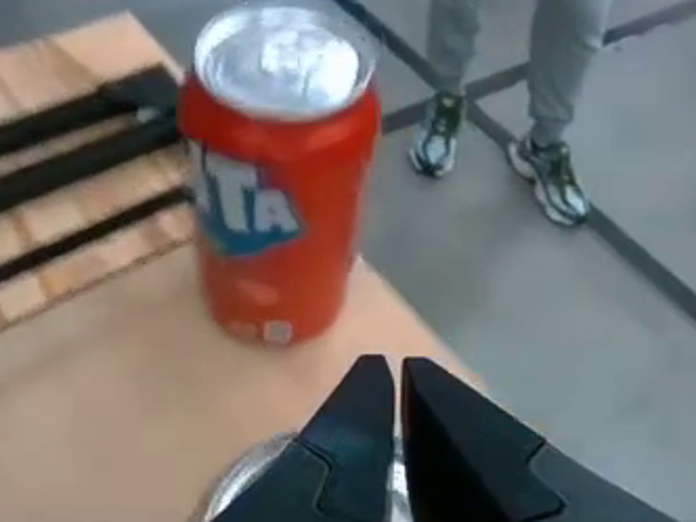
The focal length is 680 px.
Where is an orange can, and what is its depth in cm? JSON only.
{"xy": [279, 101], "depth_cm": 19.6}
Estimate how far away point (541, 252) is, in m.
1.645
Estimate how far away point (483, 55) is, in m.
2.128
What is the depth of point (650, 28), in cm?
231.1
